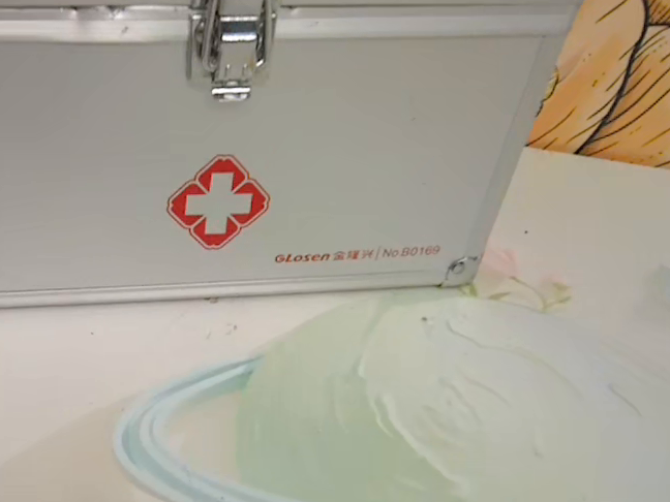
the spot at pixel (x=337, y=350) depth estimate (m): 0.289
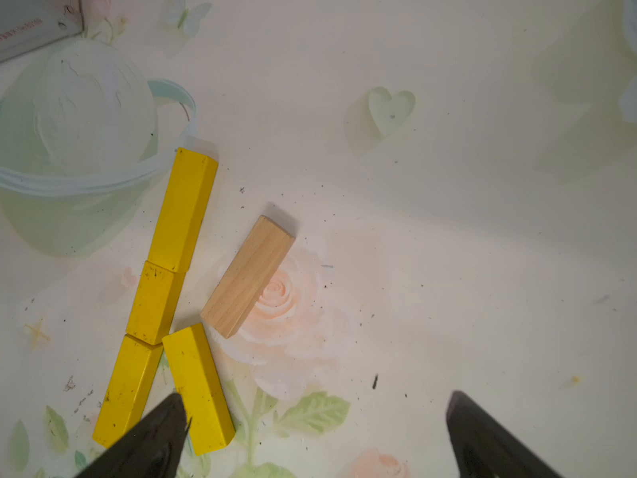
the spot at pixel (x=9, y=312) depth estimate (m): 0.263
